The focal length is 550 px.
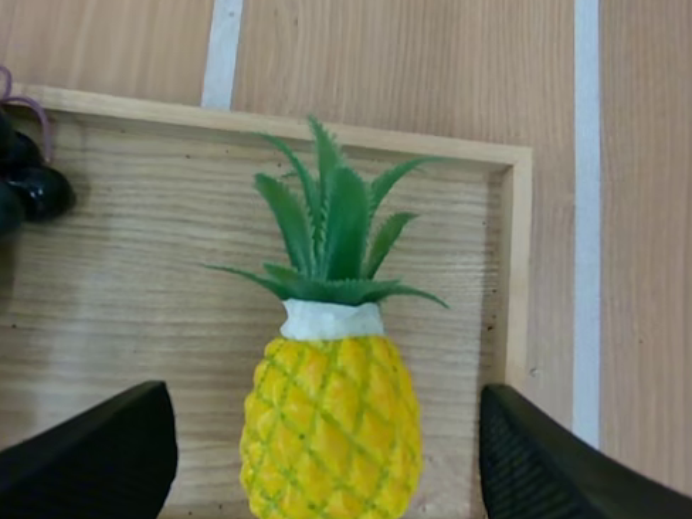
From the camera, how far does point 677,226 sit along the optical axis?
0.777 feet

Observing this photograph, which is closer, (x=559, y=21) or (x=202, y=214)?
(x=202, y=214)

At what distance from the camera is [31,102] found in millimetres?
197

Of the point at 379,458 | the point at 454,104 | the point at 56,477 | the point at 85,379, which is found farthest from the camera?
the point at 454,104

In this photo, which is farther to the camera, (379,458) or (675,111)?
(675,111)

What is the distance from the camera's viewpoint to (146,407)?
109 millimetres

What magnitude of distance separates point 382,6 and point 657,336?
19.1 cm

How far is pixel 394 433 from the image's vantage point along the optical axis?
0.522 feet

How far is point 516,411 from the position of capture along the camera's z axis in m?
0.098

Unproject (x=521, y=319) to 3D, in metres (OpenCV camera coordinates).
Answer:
(0.066, 0.023, 0.203)

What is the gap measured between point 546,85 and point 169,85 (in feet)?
0.544

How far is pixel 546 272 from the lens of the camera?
231 millimetres

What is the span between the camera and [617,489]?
6.8cm

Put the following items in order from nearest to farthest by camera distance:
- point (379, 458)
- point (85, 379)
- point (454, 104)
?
1. point (379, 458)
2. point (85, 379)
3. point (454, 104)

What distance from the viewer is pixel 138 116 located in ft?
0.688

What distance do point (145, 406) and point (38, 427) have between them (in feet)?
0.416

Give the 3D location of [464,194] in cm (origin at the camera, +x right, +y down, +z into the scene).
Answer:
(4.9, -2.7, 22.6)

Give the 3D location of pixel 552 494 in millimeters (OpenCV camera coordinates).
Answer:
(29, 33, 75)

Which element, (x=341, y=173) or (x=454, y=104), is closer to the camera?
(x=341, y=173)

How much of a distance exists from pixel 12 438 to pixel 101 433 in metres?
0.144

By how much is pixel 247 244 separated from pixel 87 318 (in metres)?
0.065

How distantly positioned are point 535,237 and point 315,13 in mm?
139

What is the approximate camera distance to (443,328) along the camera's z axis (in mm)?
218
